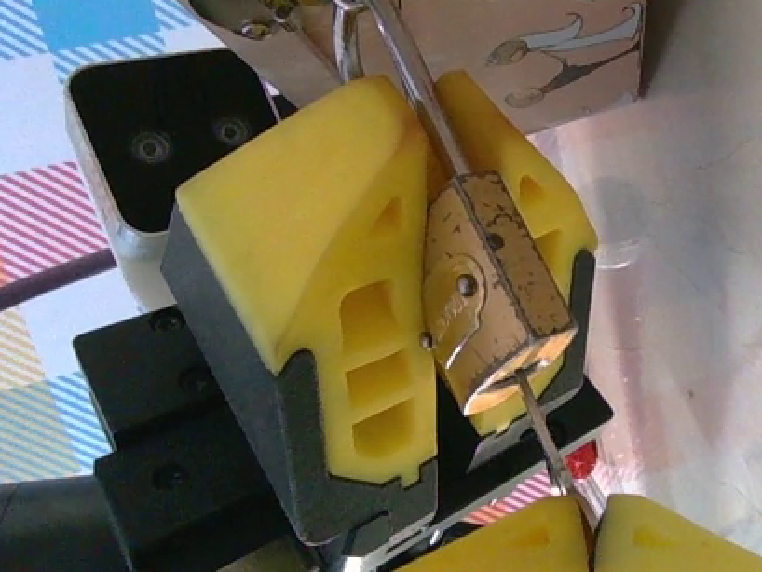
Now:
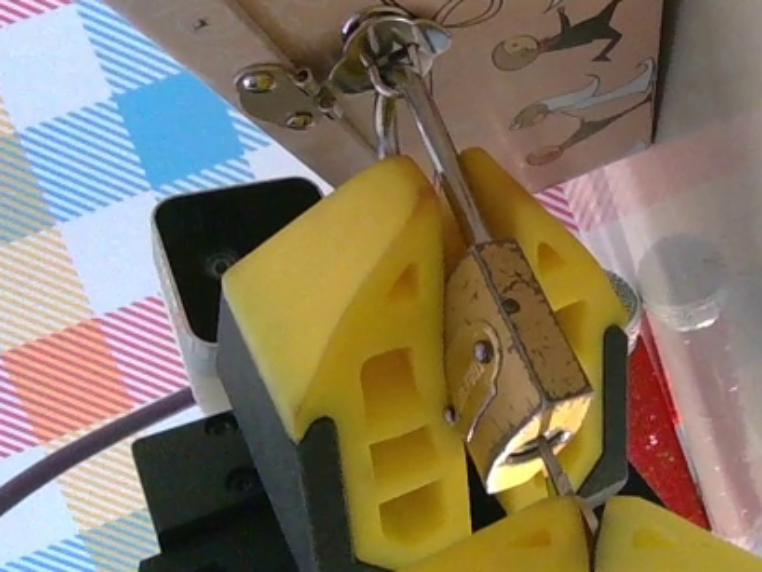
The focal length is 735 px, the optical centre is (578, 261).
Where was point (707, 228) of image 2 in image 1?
[661, 173]
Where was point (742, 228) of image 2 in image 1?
[700, 176]
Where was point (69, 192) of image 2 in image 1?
out of view
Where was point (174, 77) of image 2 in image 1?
out of view
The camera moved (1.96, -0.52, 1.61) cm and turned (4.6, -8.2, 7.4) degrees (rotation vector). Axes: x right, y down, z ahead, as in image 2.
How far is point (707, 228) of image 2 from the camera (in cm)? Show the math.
In image 1: (661, 173)
Lens distortion: small
With the camera's turn undone = (661, 173) rotated by (-4.6, 8.2, -7.4) degrees = (760, 214)
Disparity in x = 760 - 707 = 53 px
Pixels from centre = 760 - 578 = 182 px
Depth = (focal length * move right - pixels from centre * move ahead) / disparity = (735 * 1.96 - 182 * 1.61) / 53 = (1440.6 - 293.02) / 53 = 1147.58 / 53 = 21.7 cm
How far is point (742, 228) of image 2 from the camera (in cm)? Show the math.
In image 1: (700, 176)
Lens distortion: small
With the camera's turn undone = (700, 176) rotated by (-4.6, 8.2, -7.4) degrees = (801, 211)
Disparity in x = 801 - 742 = 59 px
Pixels from centre = 801 - 578 = 223 px
Depth = (focal length * move right - pixels from centre * move ahead) / disparity = (735 * 1.96 - 223 * 1.61) / 59 = (1440.6 - 359.03) / 59 = 1081.57 / 59 = 18.3 cm
